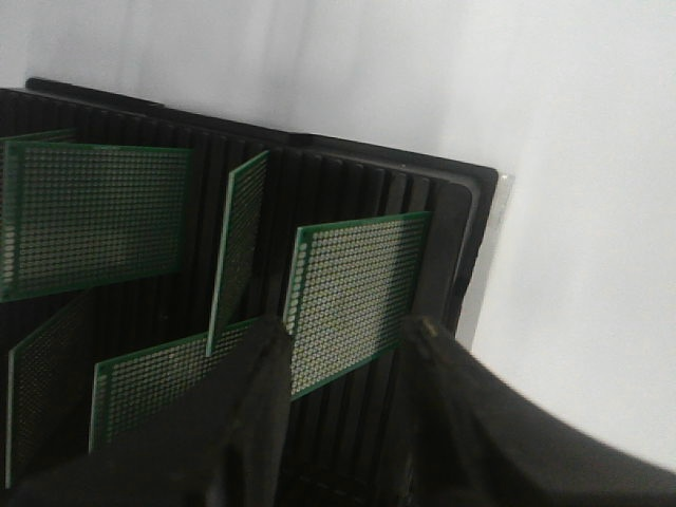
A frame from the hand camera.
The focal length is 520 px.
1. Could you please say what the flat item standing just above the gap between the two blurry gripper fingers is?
A perforated circuit board
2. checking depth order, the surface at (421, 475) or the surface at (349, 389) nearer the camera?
the surface at (421, 475)
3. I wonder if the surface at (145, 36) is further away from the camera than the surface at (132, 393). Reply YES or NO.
YES
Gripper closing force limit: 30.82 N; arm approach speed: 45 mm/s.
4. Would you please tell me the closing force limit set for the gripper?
The gripper's closing force limit is 30.82 N.
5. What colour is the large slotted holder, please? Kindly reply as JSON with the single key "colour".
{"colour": "black"}
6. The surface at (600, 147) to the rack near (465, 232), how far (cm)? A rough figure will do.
about 7 cm
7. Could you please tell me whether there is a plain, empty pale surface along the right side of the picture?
Yes, there is a plain pale surface on the right side.
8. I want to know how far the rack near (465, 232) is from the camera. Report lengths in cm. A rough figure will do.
about 21 cm
